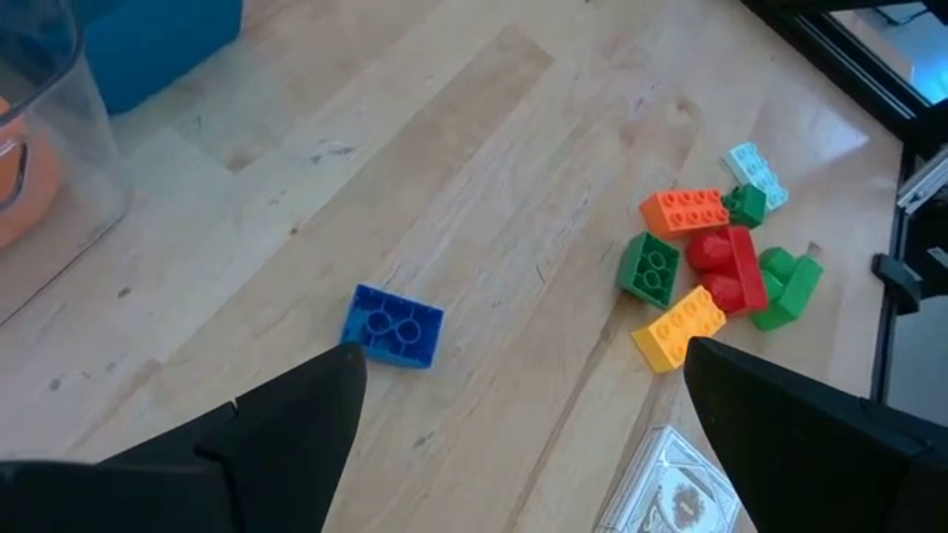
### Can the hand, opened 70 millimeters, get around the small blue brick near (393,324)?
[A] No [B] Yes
[B] Yes

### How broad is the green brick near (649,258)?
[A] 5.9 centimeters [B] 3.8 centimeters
[B] 3.8 centimeters

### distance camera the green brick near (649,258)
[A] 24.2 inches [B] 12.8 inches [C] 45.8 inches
[B] 12.8 inches

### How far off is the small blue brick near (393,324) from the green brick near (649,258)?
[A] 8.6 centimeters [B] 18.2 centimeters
[B] 18.2 centimeters

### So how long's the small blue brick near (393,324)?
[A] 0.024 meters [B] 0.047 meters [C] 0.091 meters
[B] 0.047 meters

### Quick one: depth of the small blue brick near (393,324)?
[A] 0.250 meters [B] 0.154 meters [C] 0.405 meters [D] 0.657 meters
[A] 0.250 meters

